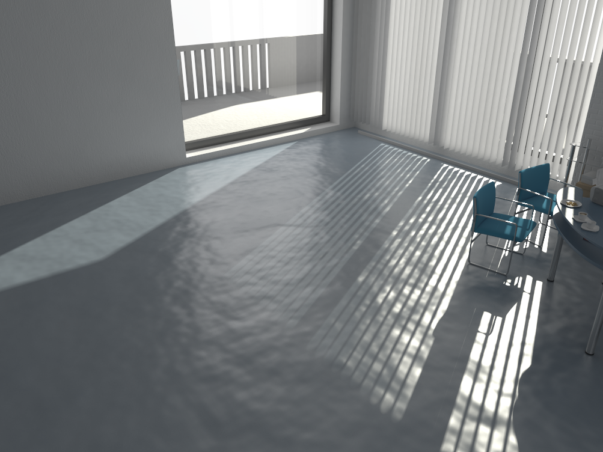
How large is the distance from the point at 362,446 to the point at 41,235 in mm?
4306

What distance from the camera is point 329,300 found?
470cm

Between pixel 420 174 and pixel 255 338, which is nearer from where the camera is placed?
pixel 255 338

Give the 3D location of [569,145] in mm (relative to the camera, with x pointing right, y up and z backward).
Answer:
(3309, 1000, -6594)

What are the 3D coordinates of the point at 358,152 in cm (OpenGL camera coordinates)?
(89, 115, -841)

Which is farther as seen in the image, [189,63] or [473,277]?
[189,63]

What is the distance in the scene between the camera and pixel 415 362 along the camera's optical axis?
397 centimetres

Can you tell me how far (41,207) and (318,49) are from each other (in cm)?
513

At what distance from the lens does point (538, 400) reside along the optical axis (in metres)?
3.62

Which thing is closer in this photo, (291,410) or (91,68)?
(291,410)

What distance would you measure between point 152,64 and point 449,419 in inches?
228

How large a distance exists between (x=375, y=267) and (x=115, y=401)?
2668mm

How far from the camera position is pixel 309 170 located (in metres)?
7.69

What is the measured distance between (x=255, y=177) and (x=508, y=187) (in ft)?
11.2

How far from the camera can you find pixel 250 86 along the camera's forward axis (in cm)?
853

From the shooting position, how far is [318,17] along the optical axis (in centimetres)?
885

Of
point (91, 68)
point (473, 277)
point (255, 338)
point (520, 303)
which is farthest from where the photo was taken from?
point (91, 68)

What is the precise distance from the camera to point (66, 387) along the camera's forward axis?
373 cm

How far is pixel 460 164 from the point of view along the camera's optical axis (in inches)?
307

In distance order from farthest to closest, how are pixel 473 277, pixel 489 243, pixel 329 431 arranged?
pixel 489 243, pixel 473 277, pixel 329 431

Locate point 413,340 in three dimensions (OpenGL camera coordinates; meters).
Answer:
(0.88, -0.90, -4.20)

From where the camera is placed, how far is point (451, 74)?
771cm

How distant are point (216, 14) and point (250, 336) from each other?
5.35 m
